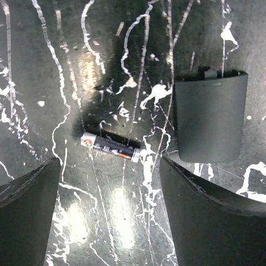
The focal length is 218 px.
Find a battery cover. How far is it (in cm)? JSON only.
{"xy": [210, 115], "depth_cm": 13.2}
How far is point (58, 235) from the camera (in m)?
0.230
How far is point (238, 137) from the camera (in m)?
0.136
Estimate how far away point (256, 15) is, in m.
0.107
